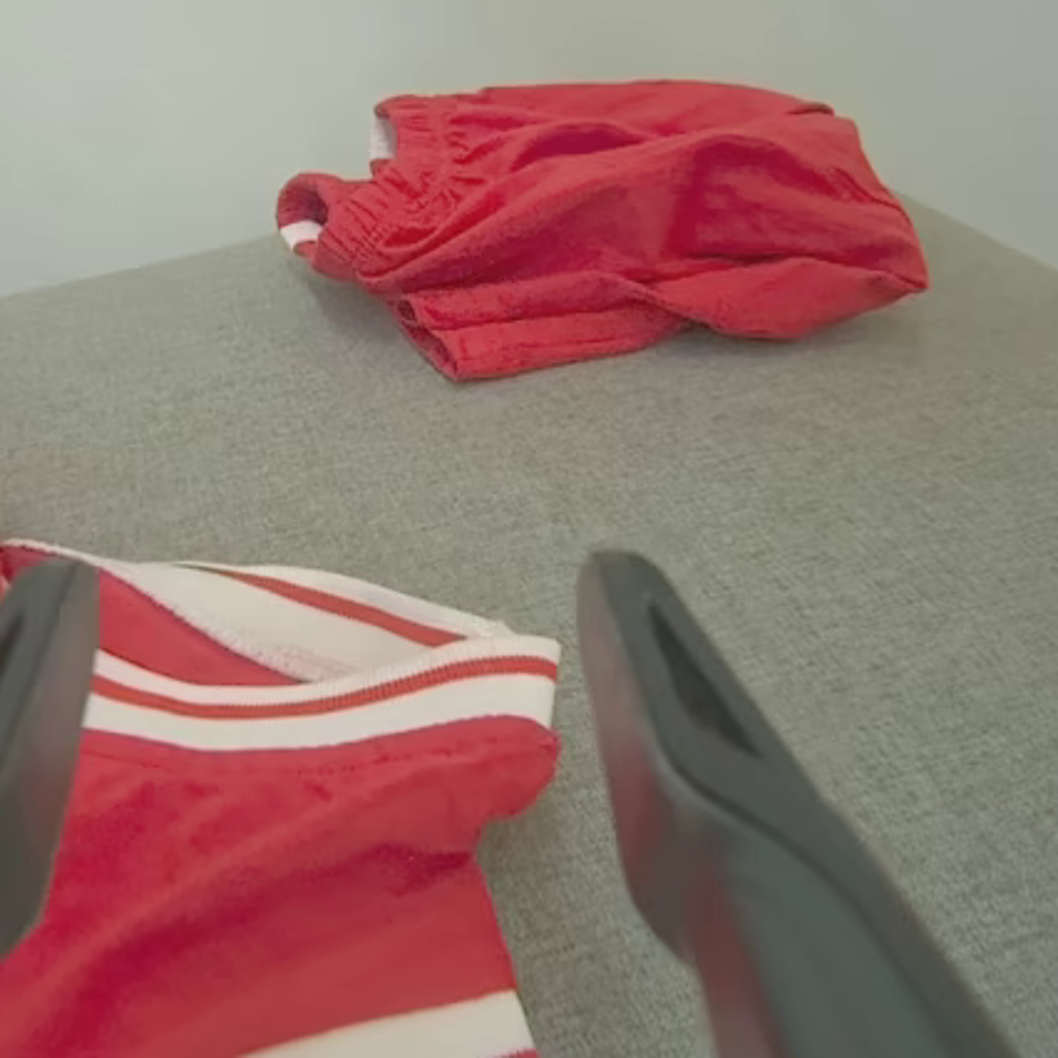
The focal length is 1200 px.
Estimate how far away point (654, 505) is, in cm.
28.1
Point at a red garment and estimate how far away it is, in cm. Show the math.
Position in the image: (592, 214)
Opposite edges: (297, 252), (888, 193)
Apparent size = √((888 − 297)² + (252 − 193)²) = 594 px
Real size ≈ 16.7 cm
Depth = focal length × real size ÷ apparent size = 1200 × 16.7 ÷ 594 = 33.7 cm
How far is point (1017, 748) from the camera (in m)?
0.216
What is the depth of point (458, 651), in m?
0.217
